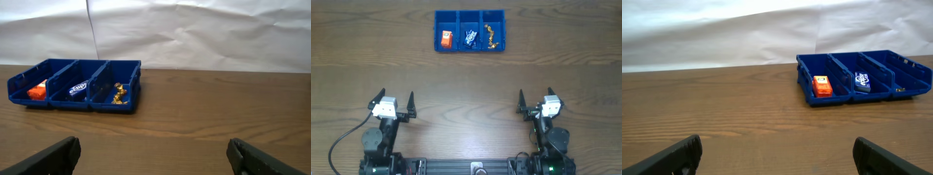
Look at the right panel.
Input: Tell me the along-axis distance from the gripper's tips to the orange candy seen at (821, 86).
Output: ~28.3 cm
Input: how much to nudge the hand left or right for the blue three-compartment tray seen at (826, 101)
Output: 10.7 cm right
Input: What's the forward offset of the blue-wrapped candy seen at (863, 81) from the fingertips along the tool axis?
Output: ~30.2 cm
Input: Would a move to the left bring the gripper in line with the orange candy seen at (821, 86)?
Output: no
